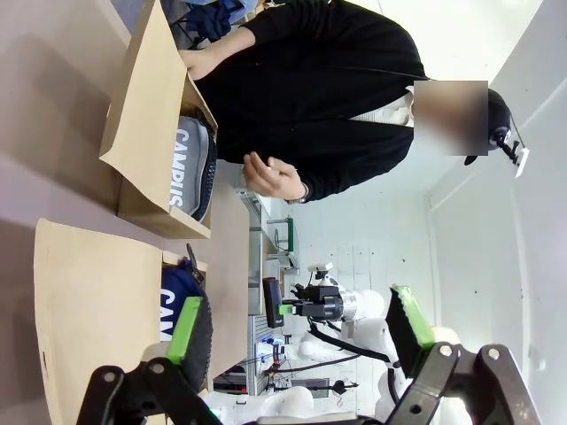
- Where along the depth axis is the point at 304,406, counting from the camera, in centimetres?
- 87.5 centimetres
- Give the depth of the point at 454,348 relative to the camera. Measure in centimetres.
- 9.4 centimetres
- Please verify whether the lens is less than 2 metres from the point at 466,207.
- no
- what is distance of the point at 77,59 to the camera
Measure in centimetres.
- 31.6 centimetres
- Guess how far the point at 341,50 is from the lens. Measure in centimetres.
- 68.5 centimetres
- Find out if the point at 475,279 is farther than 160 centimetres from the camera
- yes
